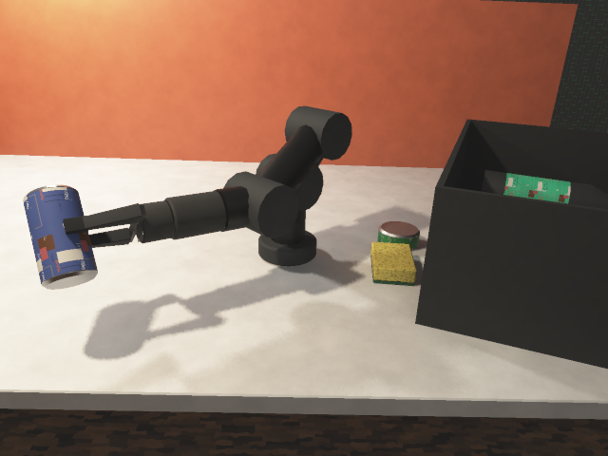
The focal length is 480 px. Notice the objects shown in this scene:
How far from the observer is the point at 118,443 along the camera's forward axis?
1.25 m

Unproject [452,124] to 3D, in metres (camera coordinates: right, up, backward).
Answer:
(0.470, 0.326, -1.524)

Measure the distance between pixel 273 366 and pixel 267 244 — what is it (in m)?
0.31

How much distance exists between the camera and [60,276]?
58.1 centimetres

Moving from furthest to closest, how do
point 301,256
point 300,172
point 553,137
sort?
1. point 553,137
2. point 301,256
3. point 300,172

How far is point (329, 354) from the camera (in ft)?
2.17

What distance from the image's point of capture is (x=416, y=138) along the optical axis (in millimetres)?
1539

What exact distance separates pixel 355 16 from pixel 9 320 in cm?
117.4

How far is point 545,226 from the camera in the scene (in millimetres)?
621

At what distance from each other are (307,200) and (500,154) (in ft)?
1.86

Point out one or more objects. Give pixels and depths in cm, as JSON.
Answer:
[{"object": "sponge", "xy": [392, 264], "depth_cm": 85.4}, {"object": "can", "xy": [52, 240], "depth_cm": 58.8}]

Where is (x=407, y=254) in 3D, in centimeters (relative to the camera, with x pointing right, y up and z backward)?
(19.2, -4.9, -89.6)

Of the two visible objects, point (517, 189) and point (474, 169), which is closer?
point (517, 189)

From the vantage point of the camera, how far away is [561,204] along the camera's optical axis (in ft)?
1.99

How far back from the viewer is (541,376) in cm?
63.6

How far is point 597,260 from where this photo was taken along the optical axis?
612 millimetres

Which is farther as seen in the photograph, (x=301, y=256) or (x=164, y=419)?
(x=164, y=419)

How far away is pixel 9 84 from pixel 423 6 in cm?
125.6
